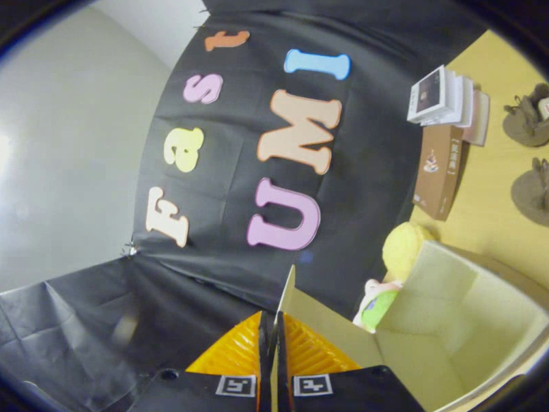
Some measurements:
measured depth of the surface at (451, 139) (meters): 0.398
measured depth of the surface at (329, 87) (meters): 0.818
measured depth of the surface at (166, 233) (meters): 1.059
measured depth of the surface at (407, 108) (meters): 0.753
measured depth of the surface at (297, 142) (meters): 0.883
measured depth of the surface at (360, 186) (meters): 0.860
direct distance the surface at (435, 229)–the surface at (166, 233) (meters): 1.154
